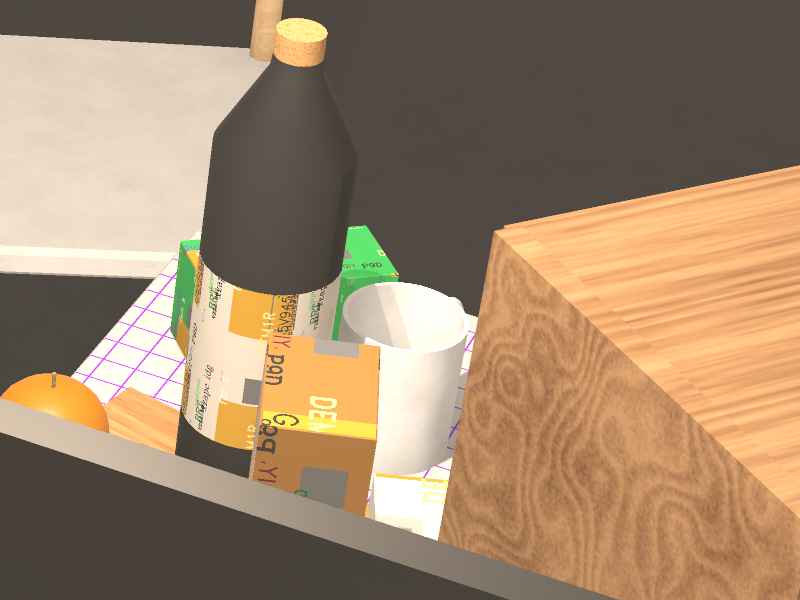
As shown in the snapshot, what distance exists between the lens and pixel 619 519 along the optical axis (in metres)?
1.557

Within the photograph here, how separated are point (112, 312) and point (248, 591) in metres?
2.403

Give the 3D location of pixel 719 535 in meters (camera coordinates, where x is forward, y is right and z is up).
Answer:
(1.483, 0.160, -0.118)

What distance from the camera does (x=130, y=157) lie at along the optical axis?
288.9 cm

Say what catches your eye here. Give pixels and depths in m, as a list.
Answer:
- mug (410,368): 1.860 m

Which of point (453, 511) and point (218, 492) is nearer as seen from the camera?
point (218, 492)

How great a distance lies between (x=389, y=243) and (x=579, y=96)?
0.520 meters

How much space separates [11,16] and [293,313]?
2.369 metres

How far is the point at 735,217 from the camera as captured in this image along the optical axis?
5.445 ft

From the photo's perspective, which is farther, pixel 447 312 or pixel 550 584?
pixel 447 312

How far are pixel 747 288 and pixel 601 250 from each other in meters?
0.081

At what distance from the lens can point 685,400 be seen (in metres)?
1.496

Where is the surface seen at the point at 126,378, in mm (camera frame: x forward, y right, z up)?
(1954, -180, -52)

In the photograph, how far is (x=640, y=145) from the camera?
401.1cm

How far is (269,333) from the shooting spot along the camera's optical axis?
1.705 meters

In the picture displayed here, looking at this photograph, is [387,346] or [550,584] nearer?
[550,584]

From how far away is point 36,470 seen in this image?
1.113m

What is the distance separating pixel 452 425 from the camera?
196.1cm
